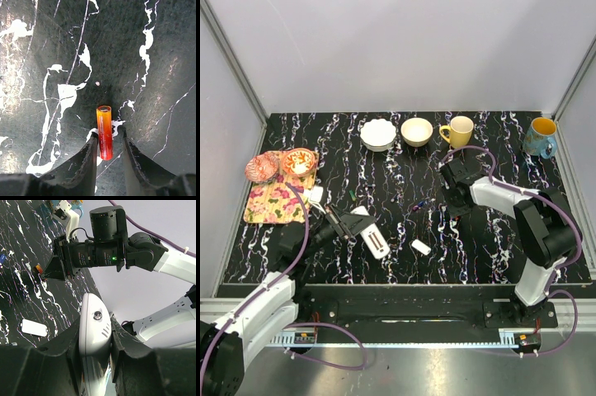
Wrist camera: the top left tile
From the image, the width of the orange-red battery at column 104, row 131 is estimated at 1.1 centimetres.
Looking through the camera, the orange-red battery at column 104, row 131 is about 13.9 centimetres away.
